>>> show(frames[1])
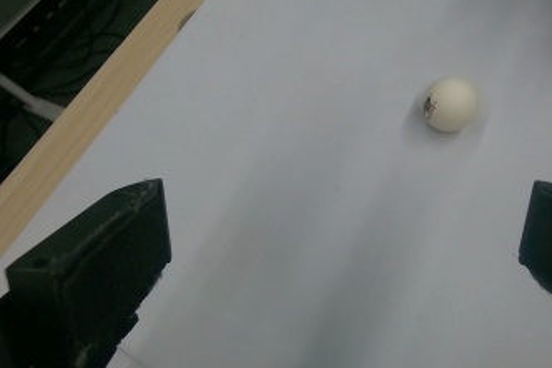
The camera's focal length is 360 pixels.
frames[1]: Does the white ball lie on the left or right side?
right
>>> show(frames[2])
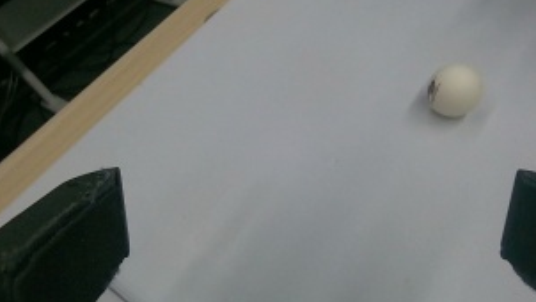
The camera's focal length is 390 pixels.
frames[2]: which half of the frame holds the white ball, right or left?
right
